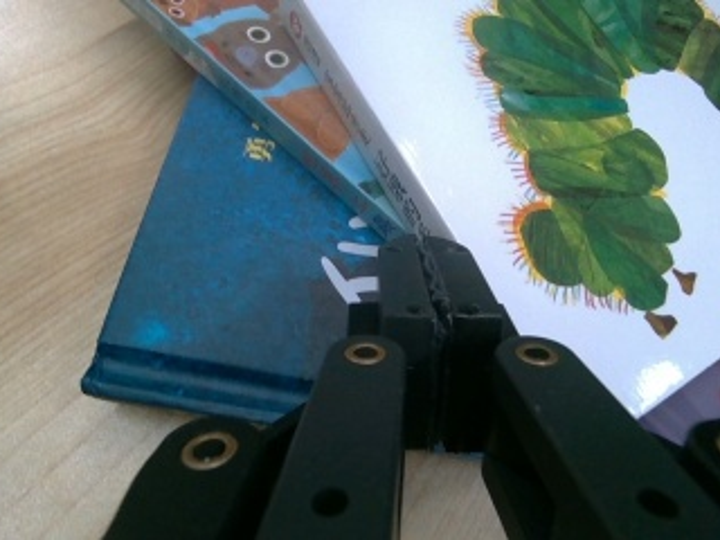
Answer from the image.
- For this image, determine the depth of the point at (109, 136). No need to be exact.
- 14 cm or so.
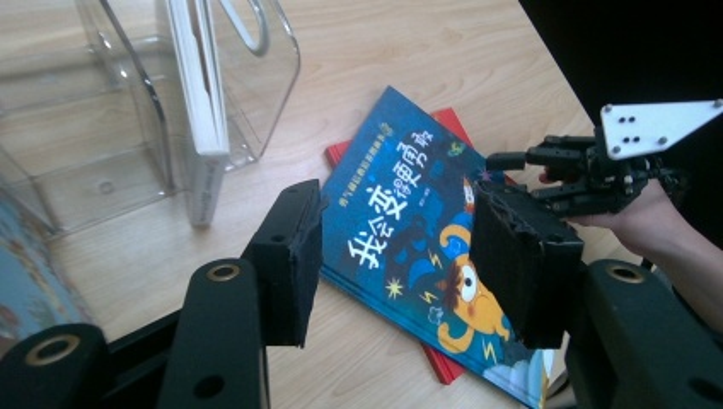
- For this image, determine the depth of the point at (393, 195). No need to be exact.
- 36 cm or so.
